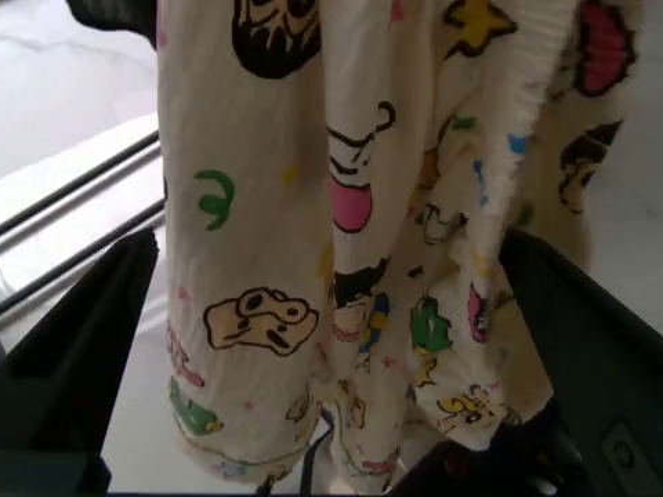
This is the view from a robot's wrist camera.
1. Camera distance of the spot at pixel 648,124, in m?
1.08 meters
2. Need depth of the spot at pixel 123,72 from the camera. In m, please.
0.97 meters
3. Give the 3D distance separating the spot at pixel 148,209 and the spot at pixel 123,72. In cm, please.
36 centimeters
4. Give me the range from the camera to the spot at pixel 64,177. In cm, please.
86 centimeters
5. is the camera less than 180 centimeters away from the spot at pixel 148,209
yes
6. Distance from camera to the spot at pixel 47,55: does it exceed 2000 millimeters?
no
